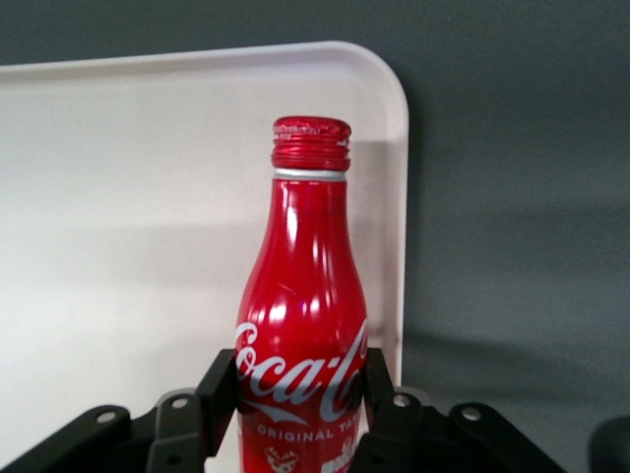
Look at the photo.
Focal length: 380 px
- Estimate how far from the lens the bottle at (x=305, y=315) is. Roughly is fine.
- roughly 12 cm
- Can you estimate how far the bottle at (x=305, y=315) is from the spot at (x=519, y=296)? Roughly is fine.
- roughly 11 cm
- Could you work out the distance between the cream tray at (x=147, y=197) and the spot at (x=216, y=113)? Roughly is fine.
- roughly 6 cm
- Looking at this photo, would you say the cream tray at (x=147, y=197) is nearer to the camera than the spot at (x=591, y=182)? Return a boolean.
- false
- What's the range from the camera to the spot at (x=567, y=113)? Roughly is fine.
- roughly 16 cm
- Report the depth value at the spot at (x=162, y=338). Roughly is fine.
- roughly 21 cm
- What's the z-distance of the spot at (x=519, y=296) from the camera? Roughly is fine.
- roughly 17 cm
